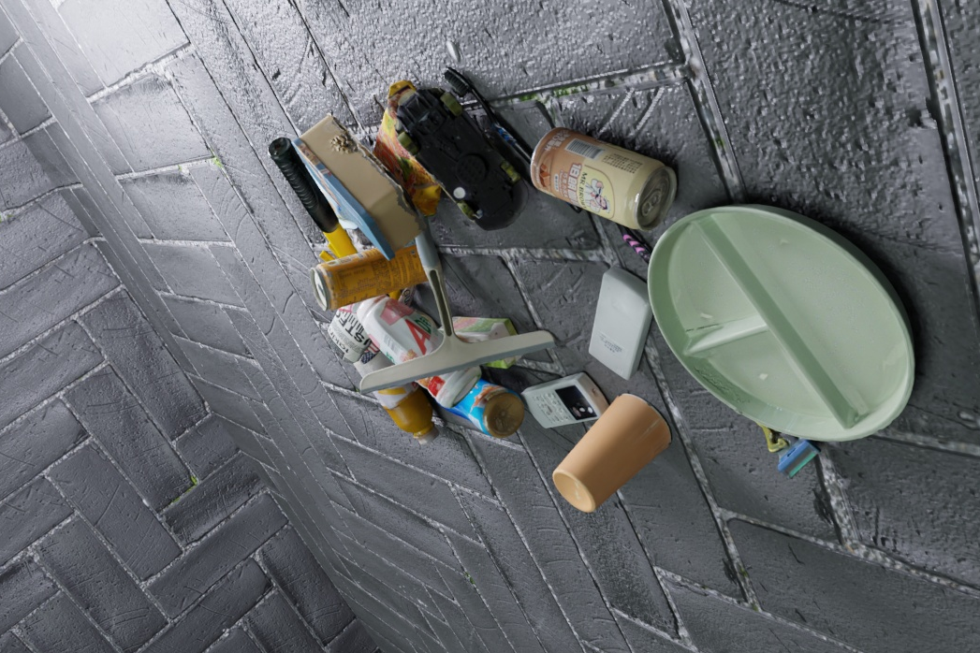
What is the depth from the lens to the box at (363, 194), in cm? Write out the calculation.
Edges: (306, 130), (409, 245)
Actual size across the line of sight ≈ 17.2 cm
Size in pixels = √((409 − 306)² + (245 − 130)²) = 154 px
Focal length ≈ 860 px
Depth = focal length × actual size ÷ size in pixels = 860 × 17.2 ÷ 154 = 96.1 cm
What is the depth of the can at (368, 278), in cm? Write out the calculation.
Edges: (314, 290), (420, 259)
Actual size across the line of sight ≈ 13.6 cm
Size in pixels = √((420 − 314)² + (290 − 259)²) = 110 px
Depth = focal length × actual size ÷ size in pixels = 860 × 13.6 ÷ 110 = 106.3 cm
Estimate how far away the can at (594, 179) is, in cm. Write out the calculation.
Edges: (532, 153), (671, 204)
Actual size across the line of sight ≈ 12.5 cm
Size in pixels = √((671 − 532)² + (204 − 153)²) = 148 px
Depth = focal length × actual size ÷ size in pixels = 860 × 12.5 ÷ 148 = 72.6 cm
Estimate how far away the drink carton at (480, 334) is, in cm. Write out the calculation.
Edges: (454, 331), (516, 331)
Actual size across the line of sight ≈ 7.8 cm
Size in pixels = 516 − 454 = 62 px
Depth = focal length × actual size ÷ size in pixels = 860 × 7.8 ÷ 62 = 108.2 cm
